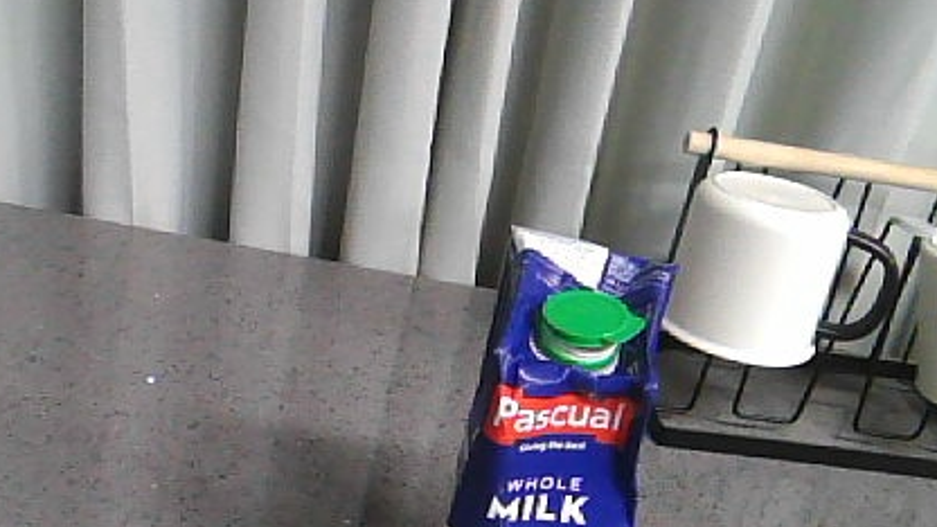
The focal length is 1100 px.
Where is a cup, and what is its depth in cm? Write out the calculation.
Pixel: (762, 248)
Endpoints: (679, 247), (891, 307)
Size in the image = √((891 - 679)² + (307 - 247)²) = 220 px
Physical size ≈ 13.1 cm
Depth = focal length × physical size / size in the image = 1100 × 13.1 / 220 = 65.5 cm
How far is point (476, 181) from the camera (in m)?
0.781
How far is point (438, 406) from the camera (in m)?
0.673
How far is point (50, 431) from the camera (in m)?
0.583
